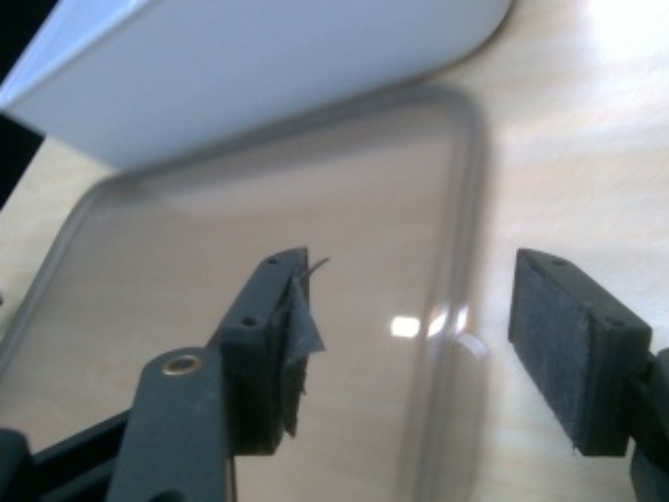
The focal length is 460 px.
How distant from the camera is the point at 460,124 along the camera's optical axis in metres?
0.165

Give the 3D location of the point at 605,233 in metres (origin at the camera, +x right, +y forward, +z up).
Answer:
(0.075, 0.119, 0.005)

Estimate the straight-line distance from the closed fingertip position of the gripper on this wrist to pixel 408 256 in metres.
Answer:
0.044

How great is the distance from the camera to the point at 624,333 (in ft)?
0.213

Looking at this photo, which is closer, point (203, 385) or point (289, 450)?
point (203, 385)

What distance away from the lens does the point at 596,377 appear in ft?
0.222

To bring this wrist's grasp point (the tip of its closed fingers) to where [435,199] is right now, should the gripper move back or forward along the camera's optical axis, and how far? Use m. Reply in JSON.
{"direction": "forward", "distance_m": 0.046}

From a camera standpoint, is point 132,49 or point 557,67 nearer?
point 557,67

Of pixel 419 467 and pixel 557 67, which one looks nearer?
pixel 419 467

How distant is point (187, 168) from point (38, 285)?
0.528 feet

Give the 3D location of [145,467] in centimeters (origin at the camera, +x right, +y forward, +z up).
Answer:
(-2.0, 5.0, -2.3)

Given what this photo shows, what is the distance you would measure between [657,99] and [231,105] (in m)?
0.183

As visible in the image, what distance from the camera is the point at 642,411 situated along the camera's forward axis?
0.208ft

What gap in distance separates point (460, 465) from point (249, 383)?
73mm

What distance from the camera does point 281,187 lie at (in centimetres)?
21.4

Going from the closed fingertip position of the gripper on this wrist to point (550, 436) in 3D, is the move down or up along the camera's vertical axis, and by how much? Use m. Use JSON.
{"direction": "down", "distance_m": 0.037}

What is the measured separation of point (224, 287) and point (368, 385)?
9.4 cm

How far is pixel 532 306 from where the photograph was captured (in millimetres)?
90

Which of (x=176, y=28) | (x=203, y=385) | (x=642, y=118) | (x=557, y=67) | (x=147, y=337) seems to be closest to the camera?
(x=203, y=385)

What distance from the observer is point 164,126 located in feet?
0.866

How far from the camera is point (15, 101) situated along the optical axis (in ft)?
0.854

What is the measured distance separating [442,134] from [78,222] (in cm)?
29.2

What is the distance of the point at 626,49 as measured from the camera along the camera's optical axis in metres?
0.138

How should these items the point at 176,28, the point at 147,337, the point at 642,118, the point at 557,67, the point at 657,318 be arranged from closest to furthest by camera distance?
the point at 657,318, the point at 642,118, the point at 557,67, the point at 176,28, the point at 147,337

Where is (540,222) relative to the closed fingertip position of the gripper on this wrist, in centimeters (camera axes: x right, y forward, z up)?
(4.4, 2.1, 1.7)

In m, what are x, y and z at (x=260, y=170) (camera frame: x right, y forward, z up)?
(-0.036, 0.230, 0.040)

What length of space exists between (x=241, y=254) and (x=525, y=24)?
152 millimetres
